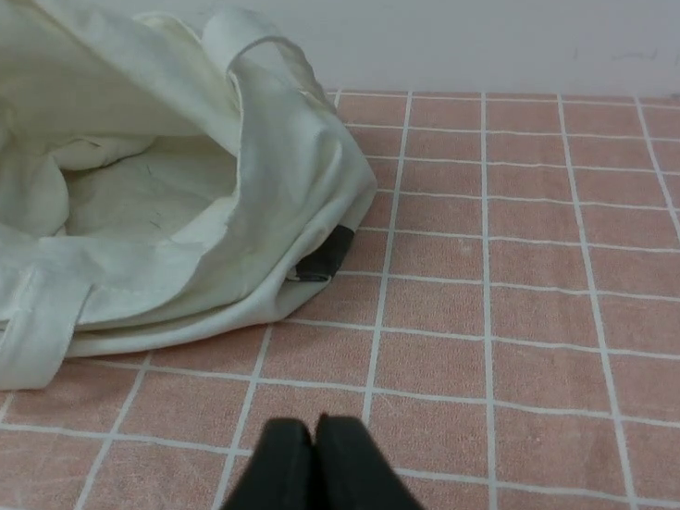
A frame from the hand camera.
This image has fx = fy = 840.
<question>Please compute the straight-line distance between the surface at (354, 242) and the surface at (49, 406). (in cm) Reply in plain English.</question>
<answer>The direct distance between the surface at (354, 242) and the surface at (49, 406) works out to 17.4cm.</answer>
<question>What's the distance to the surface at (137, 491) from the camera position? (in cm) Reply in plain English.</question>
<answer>The camera sees the surface at (137, 491) at a depth of 30.4cm.</answer>
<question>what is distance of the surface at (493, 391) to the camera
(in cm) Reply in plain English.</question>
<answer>The camera sees the surface at (493, 391) at a depth of 34.7cm.</answer>
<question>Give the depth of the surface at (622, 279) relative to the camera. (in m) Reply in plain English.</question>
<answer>From the viewpoint of this photo, the surface at (622, 279) is 0.407m away.</answer>
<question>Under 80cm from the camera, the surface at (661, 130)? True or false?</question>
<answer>true</answer>
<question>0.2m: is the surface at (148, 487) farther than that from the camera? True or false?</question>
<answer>true</answer>
